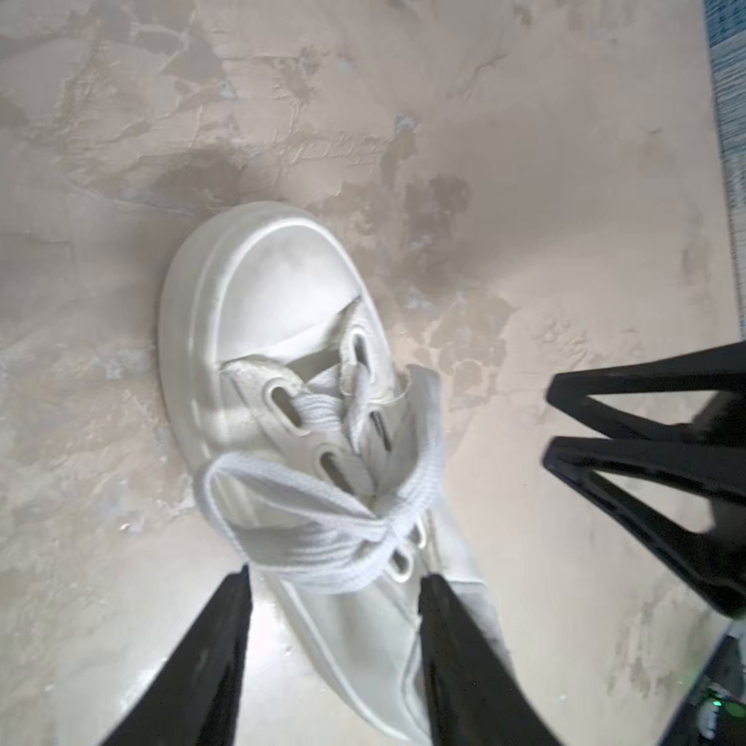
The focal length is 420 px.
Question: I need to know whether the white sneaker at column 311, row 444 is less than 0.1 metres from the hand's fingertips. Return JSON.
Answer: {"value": true}

